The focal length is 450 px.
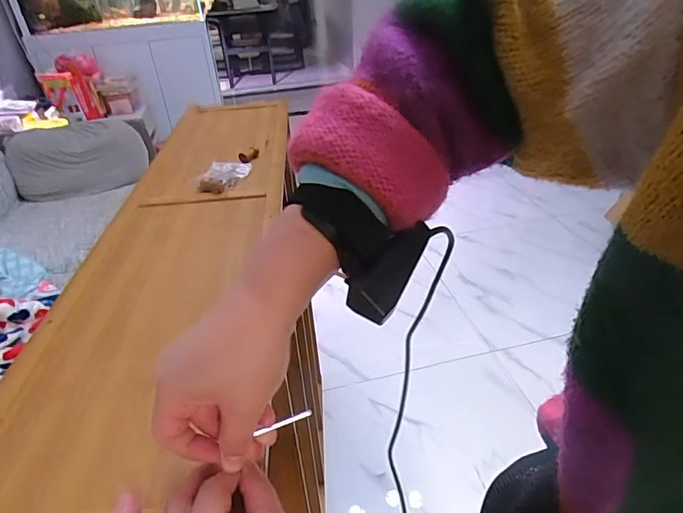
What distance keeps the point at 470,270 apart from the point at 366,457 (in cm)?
93.0

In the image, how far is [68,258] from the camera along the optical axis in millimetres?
1548

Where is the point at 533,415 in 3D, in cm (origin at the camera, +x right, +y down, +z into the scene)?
(60.4, 50.1, 142.6)

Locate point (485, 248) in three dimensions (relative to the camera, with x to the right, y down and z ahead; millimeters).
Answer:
(657, -36, 2058)

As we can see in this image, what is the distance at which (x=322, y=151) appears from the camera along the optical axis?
257mm

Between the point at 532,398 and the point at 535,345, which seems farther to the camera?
the point at 535,345

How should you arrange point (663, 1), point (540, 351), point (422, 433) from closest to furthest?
point (663, 1) → point (422, 433) → point (540, 351)

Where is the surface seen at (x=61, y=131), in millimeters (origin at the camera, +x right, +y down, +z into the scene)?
(-1154, -515, 1862)

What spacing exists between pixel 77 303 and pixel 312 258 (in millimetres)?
321

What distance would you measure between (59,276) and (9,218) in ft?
1.525

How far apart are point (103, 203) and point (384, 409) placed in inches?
52.66

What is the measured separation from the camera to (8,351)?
1065mm

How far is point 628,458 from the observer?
27.0 cm

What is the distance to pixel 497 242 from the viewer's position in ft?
6.783

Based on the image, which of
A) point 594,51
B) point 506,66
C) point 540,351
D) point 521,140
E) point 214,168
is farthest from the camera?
point 540,351

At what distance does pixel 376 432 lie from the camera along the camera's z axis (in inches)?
60.25

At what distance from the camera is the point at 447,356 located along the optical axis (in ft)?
5.416

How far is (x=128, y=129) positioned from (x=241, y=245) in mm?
1780

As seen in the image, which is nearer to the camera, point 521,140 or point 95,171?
point 521,140

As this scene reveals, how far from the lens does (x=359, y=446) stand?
1.502m

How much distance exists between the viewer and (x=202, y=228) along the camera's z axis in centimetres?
59.0

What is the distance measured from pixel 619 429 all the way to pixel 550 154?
6.78 inches

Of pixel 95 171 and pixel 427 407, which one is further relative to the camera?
pixel 95 171
